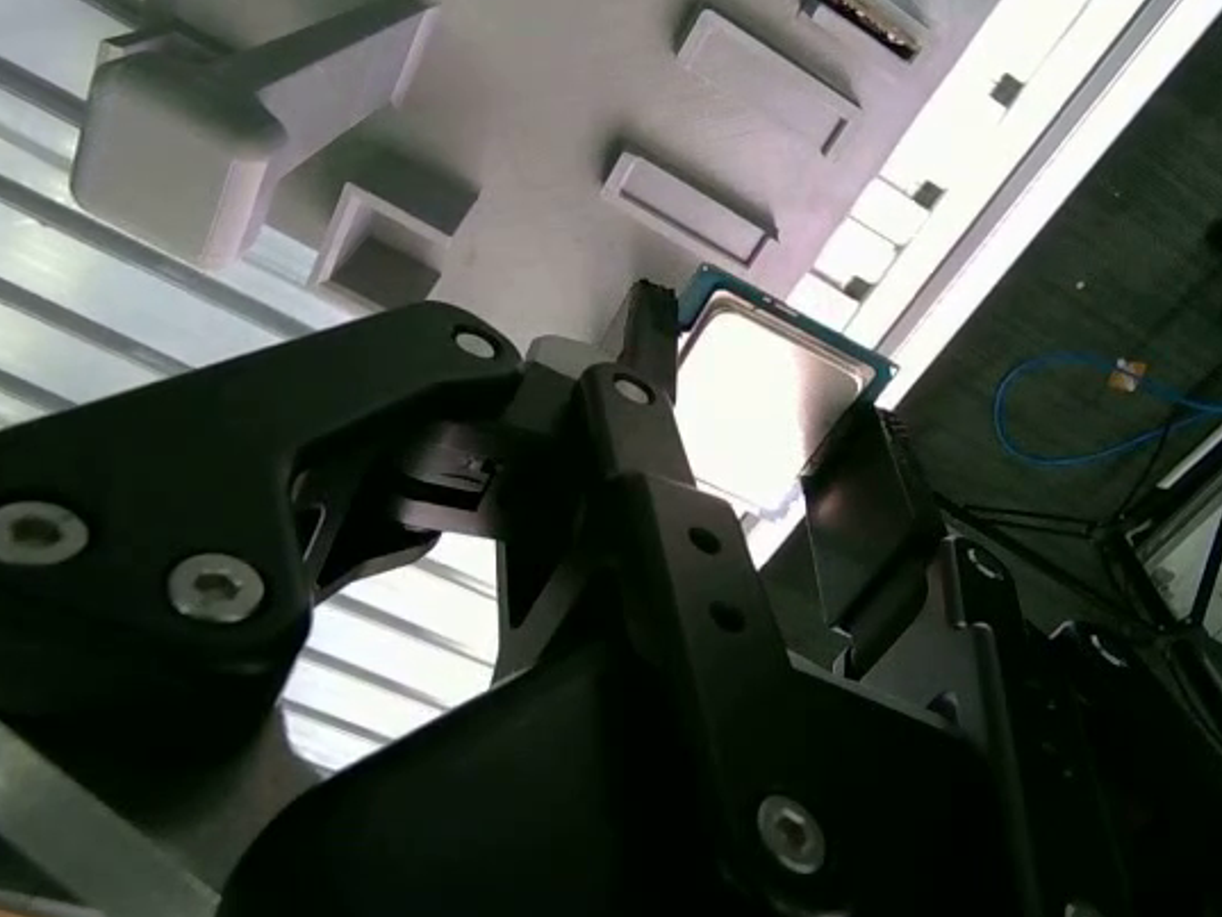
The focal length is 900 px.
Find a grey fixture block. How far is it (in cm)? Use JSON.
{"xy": [720, 51], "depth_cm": 26.3}
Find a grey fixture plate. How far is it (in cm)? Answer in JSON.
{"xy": [551, 69], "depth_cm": 27.6}
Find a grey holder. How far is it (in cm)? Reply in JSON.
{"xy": [187, 146], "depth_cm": 15.3}
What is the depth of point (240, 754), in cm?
6.6
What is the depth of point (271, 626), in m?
0.064
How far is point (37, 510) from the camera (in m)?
0.063
